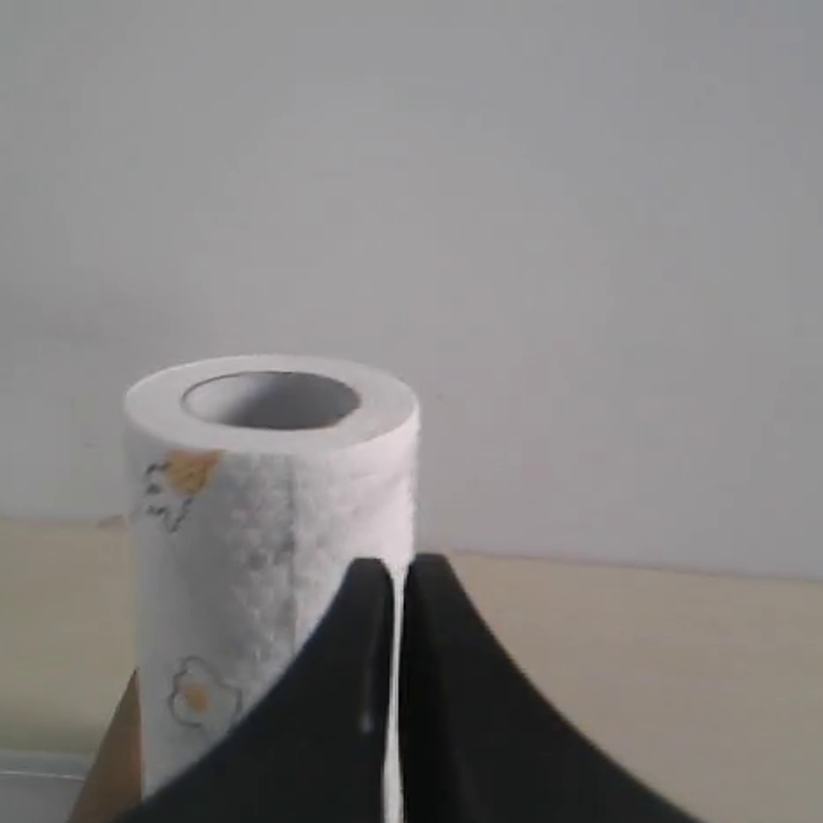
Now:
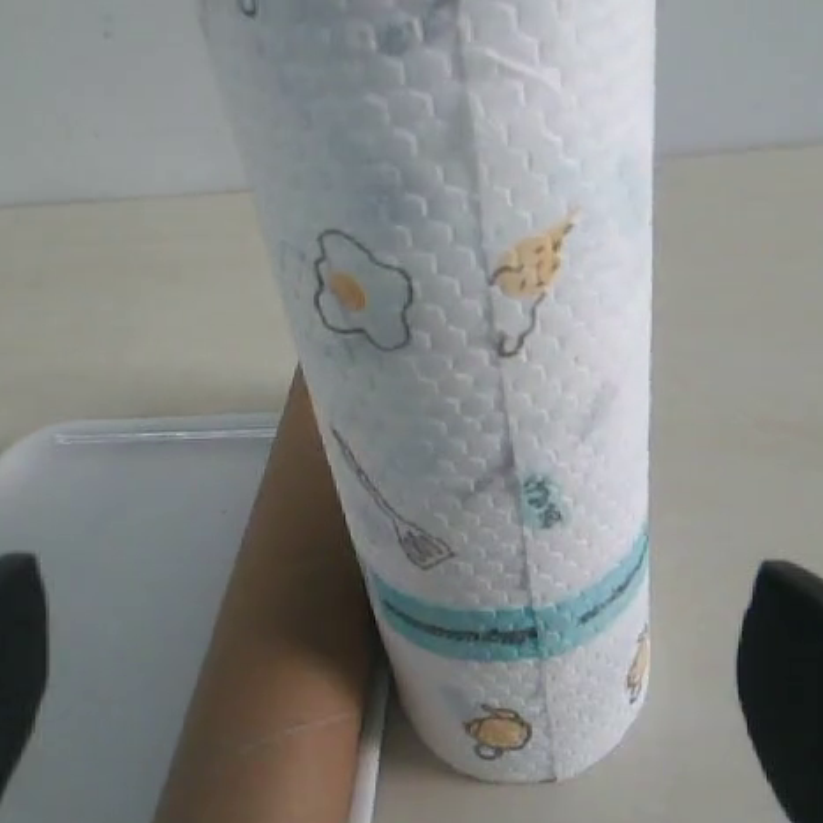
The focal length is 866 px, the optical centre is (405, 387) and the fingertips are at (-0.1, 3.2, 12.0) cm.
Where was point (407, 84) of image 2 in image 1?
[260, 584]
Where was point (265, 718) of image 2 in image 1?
out of view
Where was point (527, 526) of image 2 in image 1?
out of view
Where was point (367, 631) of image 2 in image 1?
out of view
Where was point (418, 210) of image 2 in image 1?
[254, 655]
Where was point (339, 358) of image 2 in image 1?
[178, 744]
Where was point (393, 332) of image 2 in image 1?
[222, 729]
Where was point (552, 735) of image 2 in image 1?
out of view
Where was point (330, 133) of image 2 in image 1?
[206, 602]
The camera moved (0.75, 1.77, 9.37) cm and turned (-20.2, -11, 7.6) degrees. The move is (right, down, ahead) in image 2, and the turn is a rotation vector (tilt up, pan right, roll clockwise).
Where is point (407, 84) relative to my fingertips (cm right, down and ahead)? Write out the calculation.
In image 1: (260, 584)
Lens distortion: small
With the camera's turn undone = (260, 584) rotated by (20.2, 11, -7.6) degrees = (436, 280)
Disparity in y = 280 − 84 = 196 px
Pixels from centre = 280 − 387 = -107 px
Depth = (focal length × move down − pixels from centre × move ahead) ÷ disparity = (866 × 1.77 − (-107) × 9.37) ÷ 196 = (1532.82 − (-1002.59)) ÷ 196 = 2535.41 ÷ 196 = 12.9 cm
Right of the camera = (x − centre x) × depth ÷ focal length = (407 − 405) × 12.9 ÷ 866 = 0.0 cm
Down from the camera = (y − centre y) × depth ÷ focal length = (84 − 387) × 12.9 ÷ 866 = -4.5 cm
From the fingertips = (right, down, depth) − fingertips = (0.0, -4.5, 12.9) − (-0.1, 3.2, 12.0) = (0.1, -7.7, 0.9) cm
Is that point where the fingertips would close? no
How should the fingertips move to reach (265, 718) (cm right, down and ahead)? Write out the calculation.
In image 1: out of view, so can't triangulate
Depth ≈ 23.5 cm
Right of the camera = (x − centre x) × depth ÷ focal length = (265 − 405) × 23.5 ÷ 866 = -3.8 cm
Down from the camera = (y − centre y) × depth ÷ focal length = (718 − 387) × 23.5 ÷ 866 = 9.0 cm
From the fingertips = (right, down, depth) − fingertips = (-3.8, 9.0, 23.5) − (-0.1, 3.2, 12.0) = (-3.7, 5.8, 11.5) cm
Is that point where the fingertips would close? no
